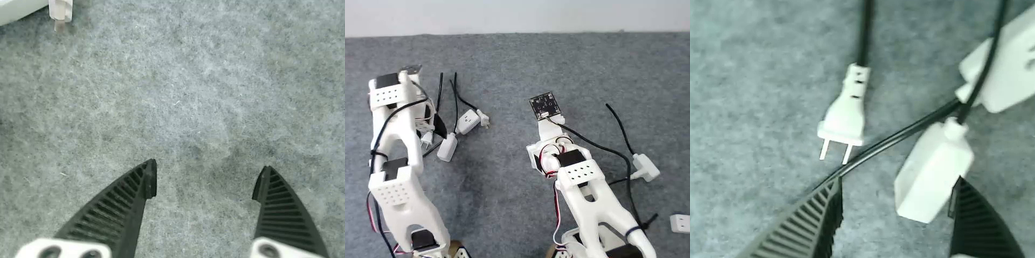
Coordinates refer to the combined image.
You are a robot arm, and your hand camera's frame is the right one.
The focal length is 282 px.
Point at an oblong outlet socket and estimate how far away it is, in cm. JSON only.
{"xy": [934, 172], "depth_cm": 14.1}
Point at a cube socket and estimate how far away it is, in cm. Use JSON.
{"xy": [1021, 50], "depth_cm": 12.2}
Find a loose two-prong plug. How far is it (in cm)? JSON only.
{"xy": [842, 119], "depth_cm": 14.4}
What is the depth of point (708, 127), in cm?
15.0
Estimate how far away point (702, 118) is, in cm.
14.7
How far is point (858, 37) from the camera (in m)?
0.13
